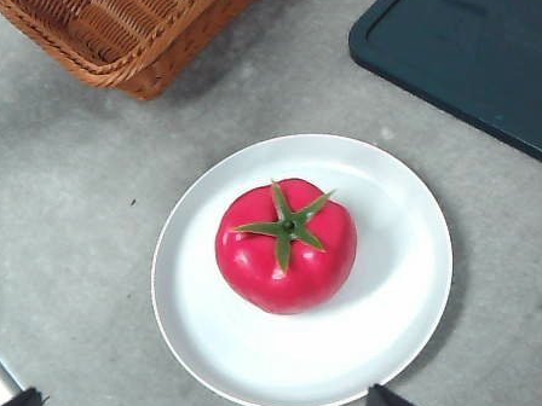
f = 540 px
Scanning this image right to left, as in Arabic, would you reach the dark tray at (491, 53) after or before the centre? Before.
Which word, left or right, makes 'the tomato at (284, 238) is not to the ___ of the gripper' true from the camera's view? Left.
